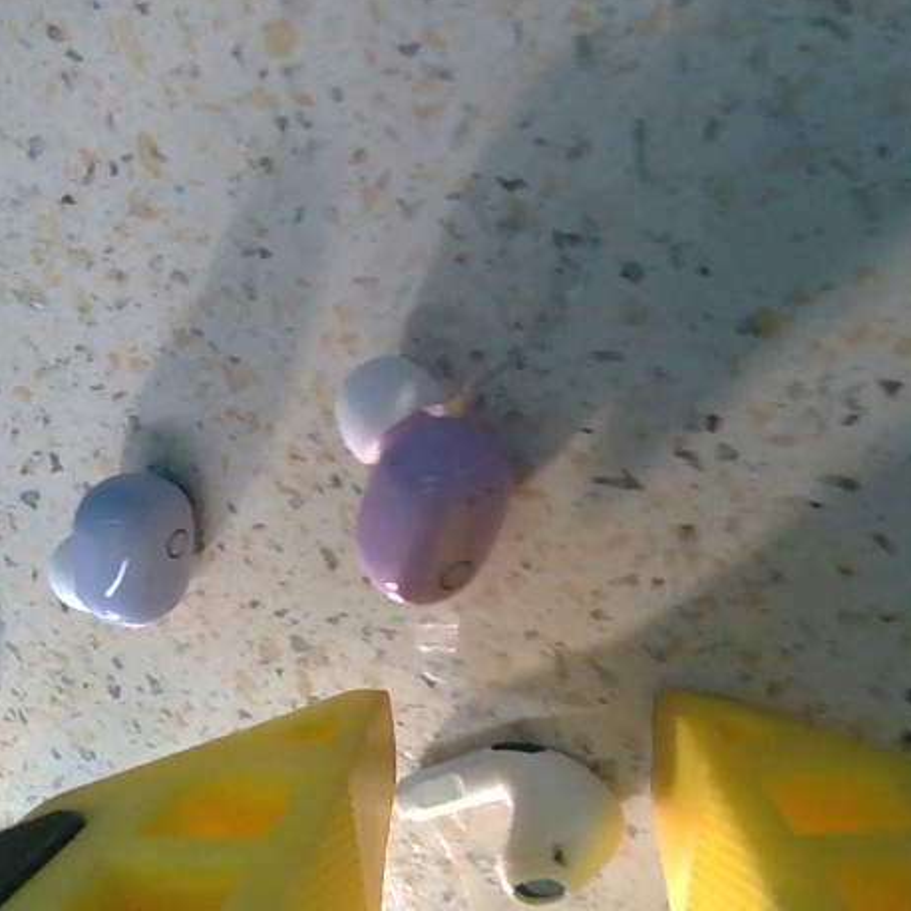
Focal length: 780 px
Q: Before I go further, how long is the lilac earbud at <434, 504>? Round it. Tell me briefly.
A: Maybe 1 inch.
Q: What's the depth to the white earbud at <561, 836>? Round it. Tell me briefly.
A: About 3 inches from the camera.
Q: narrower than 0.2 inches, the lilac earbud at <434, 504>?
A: no
